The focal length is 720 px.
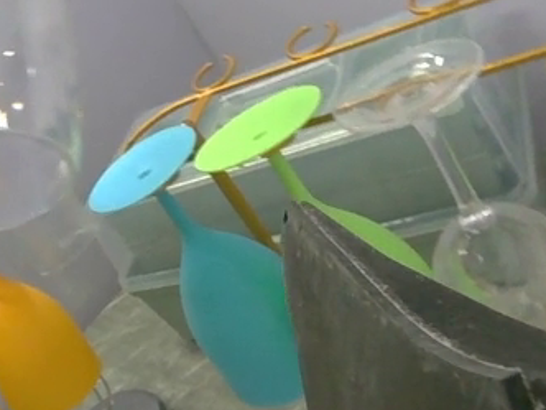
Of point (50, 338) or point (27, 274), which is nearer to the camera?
point (50, 338)

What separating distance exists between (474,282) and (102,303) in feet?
2.384

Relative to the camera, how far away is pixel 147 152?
43.0cm

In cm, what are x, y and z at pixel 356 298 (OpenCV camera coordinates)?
(1.0, 1.2, 10.1)

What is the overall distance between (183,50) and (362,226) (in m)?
0.722

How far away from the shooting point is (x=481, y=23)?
741 millimetres

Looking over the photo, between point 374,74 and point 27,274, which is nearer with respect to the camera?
point 374,74

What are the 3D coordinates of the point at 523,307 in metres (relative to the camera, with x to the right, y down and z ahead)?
(0.116, 0.047, 0.372)

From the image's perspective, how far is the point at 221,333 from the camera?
44.6 cm

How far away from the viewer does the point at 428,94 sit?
0.319 metres

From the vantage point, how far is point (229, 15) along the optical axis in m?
0.986

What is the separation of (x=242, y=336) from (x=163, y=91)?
2.195 feet

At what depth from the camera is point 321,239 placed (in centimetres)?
12.1

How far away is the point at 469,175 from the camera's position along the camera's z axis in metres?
0.607

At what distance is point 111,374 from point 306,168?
15.74 inches

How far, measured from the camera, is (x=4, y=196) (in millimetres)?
195

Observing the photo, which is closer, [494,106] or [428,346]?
[428,346]

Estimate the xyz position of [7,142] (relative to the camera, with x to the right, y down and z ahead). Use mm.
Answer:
(-75, -17, 191)

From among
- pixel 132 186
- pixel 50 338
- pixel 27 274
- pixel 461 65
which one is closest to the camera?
pixel 461 65

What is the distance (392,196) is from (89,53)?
520mm

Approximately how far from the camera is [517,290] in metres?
0.372

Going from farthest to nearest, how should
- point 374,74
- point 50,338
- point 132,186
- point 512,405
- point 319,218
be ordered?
point 50,338 > point 132,186 > point 374,74 > point 319,218 > point 512,405

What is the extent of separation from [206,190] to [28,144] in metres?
0.483
